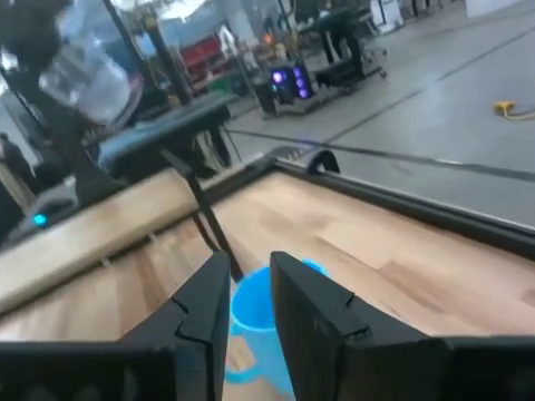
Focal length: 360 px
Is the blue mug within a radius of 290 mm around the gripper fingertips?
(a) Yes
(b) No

(a)

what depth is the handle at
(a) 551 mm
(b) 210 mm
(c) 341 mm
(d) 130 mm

(c)

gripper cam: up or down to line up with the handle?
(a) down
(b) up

(a)

